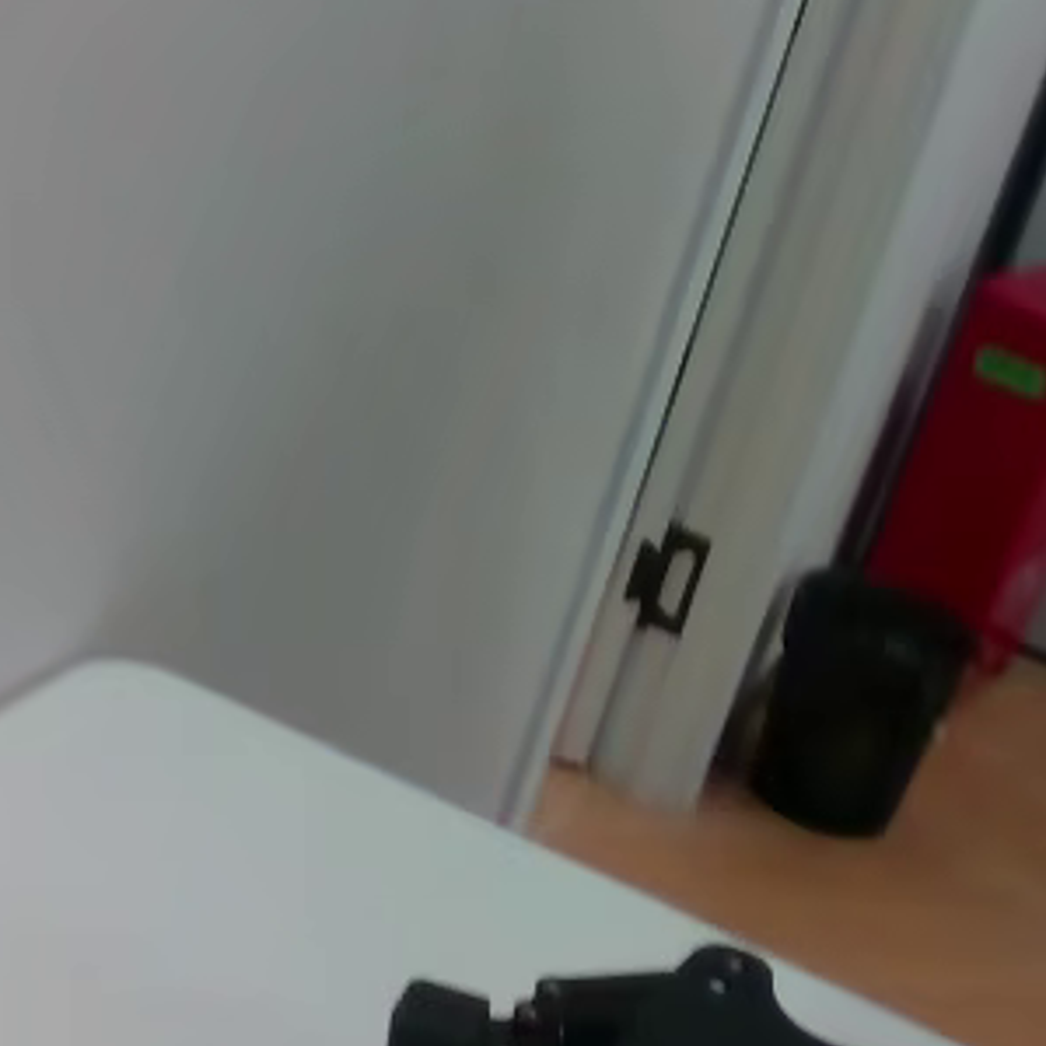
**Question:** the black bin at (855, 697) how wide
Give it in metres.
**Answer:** 0.185m.

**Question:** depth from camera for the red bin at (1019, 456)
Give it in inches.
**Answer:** 106.0in.

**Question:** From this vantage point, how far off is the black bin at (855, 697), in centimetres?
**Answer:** 235.9cm.

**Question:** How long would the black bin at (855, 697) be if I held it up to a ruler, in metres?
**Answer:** 0.290m.

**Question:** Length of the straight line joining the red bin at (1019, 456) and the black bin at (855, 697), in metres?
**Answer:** 0.502m.

